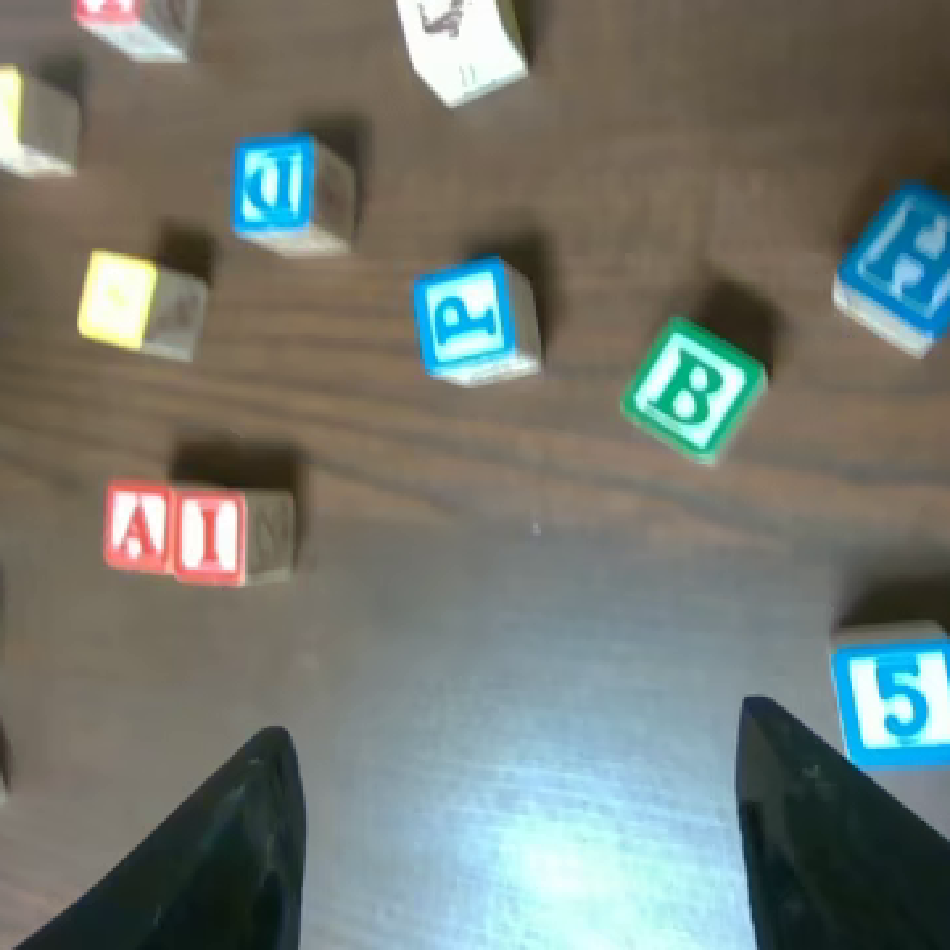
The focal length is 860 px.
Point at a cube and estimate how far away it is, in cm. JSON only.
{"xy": [296, 183], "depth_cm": 28.0}
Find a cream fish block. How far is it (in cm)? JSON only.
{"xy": [19, 117], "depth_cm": 32.4}
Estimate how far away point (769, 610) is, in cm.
25.5
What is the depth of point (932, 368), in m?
0.242
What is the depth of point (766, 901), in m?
0.088
